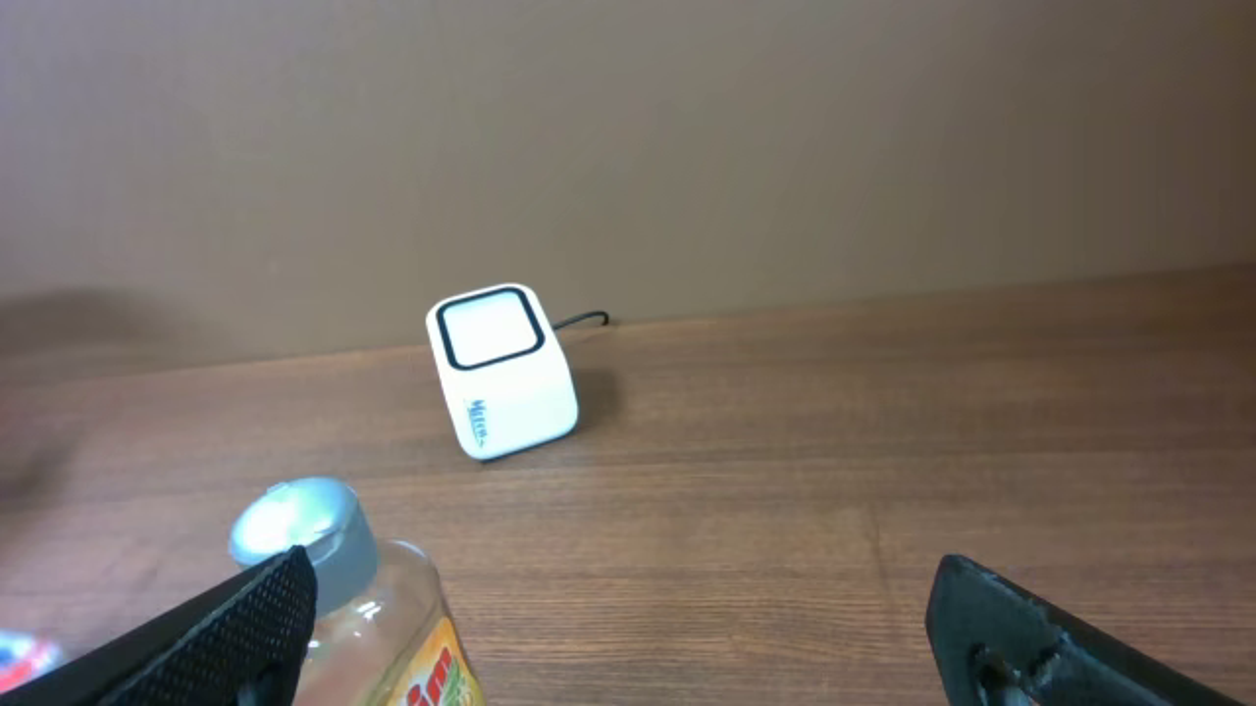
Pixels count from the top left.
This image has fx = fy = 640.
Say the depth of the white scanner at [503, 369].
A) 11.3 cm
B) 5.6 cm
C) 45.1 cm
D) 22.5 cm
C
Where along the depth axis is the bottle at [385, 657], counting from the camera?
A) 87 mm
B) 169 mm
B
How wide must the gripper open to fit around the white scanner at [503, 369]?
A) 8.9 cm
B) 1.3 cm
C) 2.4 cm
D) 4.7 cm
A
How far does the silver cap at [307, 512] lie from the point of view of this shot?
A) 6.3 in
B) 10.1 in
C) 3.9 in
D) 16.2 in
A
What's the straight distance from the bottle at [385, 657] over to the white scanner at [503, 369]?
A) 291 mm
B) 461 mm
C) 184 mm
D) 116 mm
A
